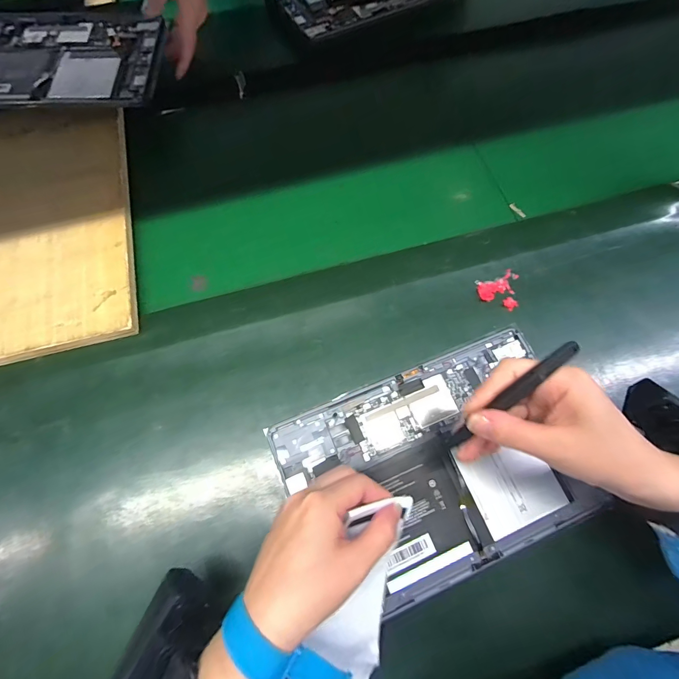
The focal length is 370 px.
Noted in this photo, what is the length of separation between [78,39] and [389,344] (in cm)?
55.0

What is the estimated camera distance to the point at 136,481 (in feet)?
1.05

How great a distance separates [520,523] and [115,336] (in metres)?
0.40

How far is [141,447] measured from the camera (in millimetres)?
329

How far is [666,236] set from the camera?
410 mm

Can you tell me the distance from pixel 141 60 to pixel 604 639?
784mm

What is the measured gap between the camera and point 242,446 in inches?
13.10

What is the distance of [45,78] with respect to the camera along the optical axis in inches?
17.25

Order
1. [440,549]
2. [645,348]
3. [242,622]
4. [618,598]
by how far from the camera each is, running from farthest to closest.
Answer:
1. [645,348]
2. [618,598]
3. [440,549]
4. [242,622]

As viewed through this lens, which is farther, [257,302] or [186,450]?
[257,302]

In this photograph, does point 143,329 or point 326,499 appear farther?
point 143,329

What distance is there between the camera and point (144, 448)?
0.33m

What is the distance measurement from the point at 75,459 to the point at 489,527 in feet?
1.19

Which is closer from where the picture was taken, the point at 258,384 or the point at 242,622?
the point at 242,622

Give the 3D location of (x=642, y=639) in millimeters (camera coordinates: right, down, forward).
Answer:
(255, 253, 308)

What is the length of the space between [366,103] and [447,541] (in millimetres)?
701

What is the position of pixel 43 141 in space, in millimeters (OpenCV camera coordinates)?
(-333, -222, 411)

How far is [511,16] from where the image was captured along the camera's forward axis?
48.12 inches

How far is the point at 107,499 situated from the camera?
0.32 metres

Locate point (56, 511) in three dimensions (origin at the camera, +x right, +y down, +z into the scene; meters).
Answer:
(-0.242, 0.147, 0.313)

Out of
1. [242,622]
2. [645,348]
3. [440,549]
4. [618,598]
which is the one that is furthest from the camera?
[645,348]

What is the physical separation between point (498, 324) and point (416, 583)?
24.5 cm

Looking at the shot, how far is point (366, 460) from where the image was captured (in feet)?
1.03
